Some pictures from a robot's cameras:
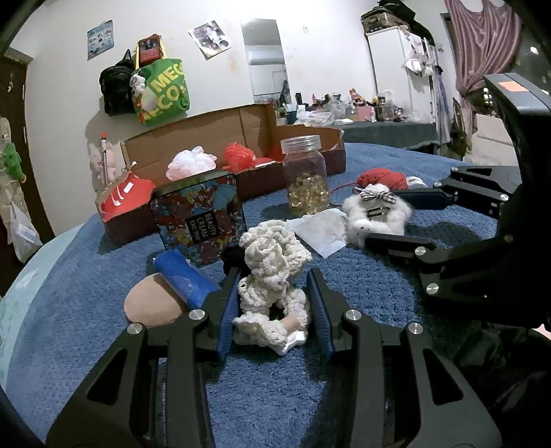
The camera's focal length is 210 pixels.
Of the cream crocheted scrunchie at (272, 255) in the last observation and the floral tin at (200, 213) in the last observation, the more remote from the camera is the floral tin.
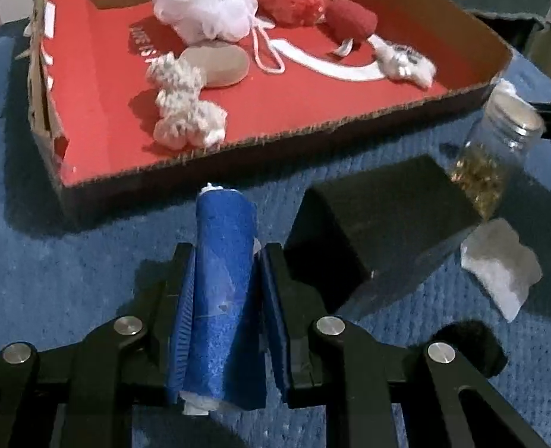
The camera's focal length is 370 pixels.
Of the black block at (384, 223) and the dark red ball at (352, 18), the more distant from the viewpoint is the dark red ball.
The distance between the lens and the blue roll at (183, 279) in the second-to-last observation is 11.4 centimetres.
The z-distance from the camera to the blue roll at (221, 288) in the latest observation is 10.4 centimetres.
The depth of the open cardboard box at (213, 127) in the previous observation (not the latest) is 44.2 centimetres.
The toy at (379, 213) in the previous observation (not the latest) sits 15.9 centimetres from the camera.
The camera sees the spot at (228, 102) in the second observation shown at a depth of 23.3 centimetres.
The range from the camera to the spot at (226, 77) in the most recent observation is 23.8 centimetres.
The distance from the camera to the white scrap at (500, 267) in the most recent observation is 19.6 centimetres.
